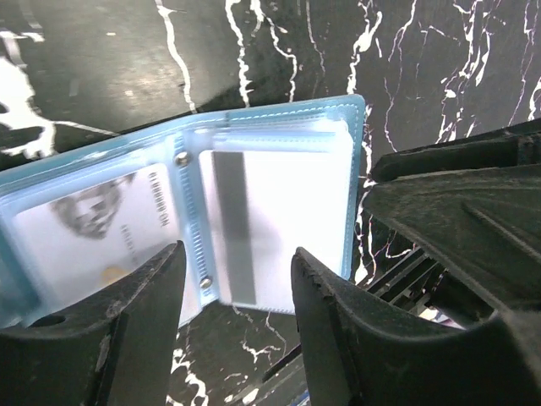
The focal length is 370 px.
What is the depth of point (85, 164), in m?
0.129
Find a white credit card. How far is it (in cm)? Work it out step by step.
Pixel: (96, 232)
Edge pixels: (31, 263), (175, 211)
Size in pixels = sqrt((175 - 31)^2 + (263 - 211)^2) = 153 px
Actual size: about 5.5 cm
Depth = focal length * actual size / size in pixels = 370 * 5.5 / 153 = 13.3 cm
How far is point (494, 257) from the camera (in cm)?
13.2
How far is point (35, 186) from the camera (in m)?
0.121
